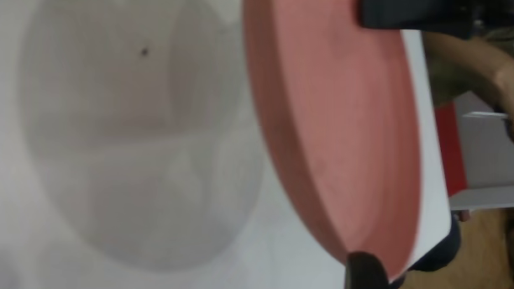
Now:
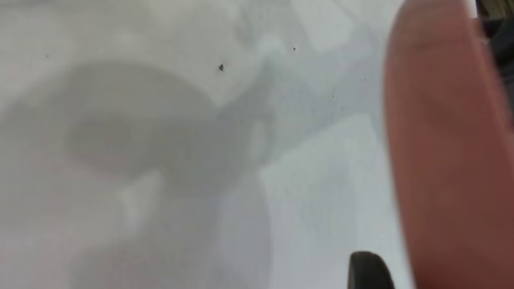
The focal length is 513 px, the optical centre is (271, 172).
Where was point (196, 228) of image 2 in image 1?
[128, 214]
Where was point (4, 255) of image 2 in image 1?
out of view
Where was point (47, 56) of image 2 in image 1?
out of view
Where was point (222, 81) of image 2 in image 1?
[149, 63]
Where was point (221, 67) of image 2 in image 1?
[147, 50]
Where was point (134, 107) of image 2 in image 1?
[53, 93]
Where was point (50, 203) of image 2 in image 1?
out of view
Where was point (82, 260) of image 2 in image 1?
[4, 251]
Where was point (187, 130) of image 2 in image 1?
[113, 115]
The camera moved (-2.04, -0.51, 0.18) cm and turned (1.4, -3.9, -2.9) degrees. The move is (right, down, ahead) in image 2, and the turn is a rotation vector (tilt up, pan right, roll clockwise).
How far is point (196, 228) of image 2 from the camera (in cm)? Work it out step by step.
Same point in image 1: (128, 214)
Lens distortion: small
Corrected for the turn = (128, 214) rotated by (-1.4, 3.9, 2.9) degrees = (163, 220)
Disparity in x = 163 − 196 = -33 px
Pixels from centre = 163 − 271 = -108 px
Depth = (focal length × move right − pixels from centre × move ahead) / disparity = (513 × (-2.04) − (-108) × 0.18) / (-33) = (-1046.52 − (-19.44)) / (-33) = -1027.08 / (-33) = 31.1 cm
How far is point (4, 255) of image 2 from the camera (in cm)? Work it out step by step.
Same point in image 1: out of view, so can't triangulate
Depth ≈ 23.6 cm
